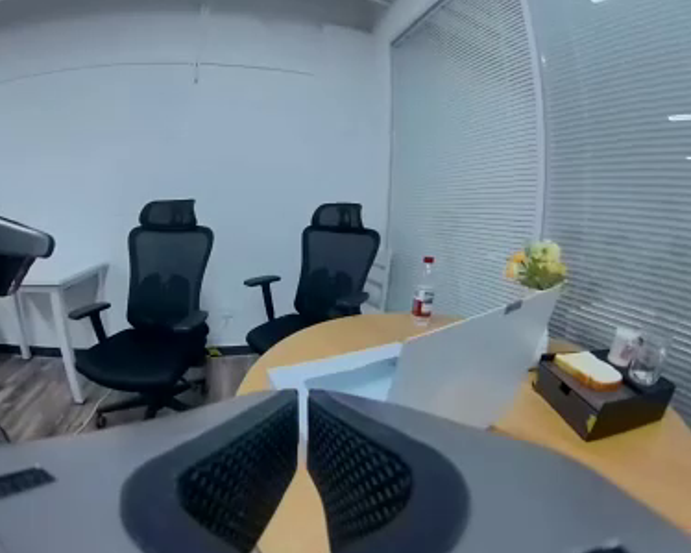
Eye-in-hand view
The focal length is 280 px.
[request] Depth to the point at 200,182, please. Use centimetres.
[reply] Maybe 165.3 centimetres.
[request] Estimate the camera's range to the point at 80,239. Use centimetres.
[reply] 138.2 centimetres, roughly.
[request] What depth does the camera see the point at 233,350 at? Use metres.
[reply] It's 1.982 metres away.
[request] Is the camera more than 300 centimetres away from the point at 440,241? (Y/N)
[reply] N
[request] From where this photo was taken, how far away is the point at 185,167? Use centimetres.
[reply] Its depth is about 159.3 centimetres.
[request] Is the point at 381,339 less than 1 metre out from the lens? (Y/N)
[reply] Y
